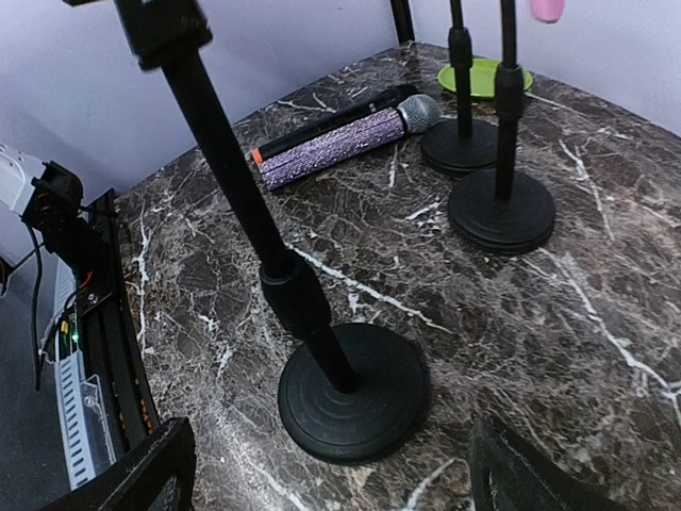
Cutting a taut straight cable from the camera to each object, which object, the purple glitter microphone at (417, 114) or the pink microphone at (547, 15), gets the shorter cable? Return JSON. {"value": "the pink microphone"}
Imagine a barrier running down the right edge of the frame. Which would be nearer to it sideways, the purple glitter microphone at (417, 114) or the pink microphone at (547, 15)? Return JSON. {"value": "the pink microphone"}
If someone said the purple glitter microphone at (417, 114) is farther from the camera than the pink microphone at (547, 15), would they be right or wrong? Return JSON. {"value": "right"}
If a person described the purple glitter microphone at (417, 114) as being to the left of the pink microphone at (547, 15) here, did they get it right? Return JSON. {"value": "yes"}
